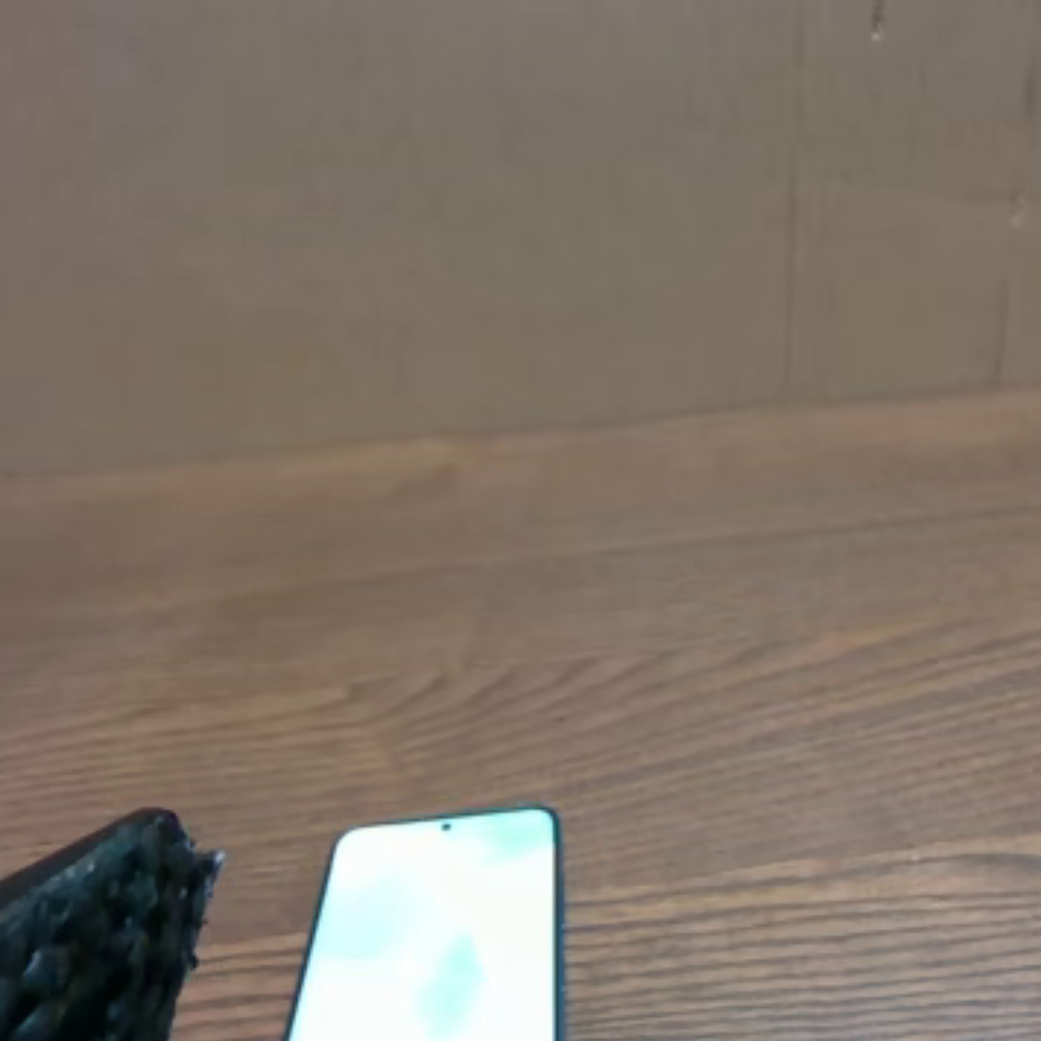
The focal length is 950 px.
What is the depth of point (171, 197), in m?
0.537
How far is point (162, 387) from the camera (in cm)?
58.6
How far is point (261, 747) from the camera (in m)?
0.368
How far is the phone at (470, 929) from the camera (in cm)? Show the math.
Actual span ≈ 7.6 cm
Edge pixels: (314, 929), (559, 929)
Span in pixels = 559 − 314 = 245 px
Distance from the camera = focal length × actual span / span in pixels = 950 × 7.6 / 245 = 29.5 cm
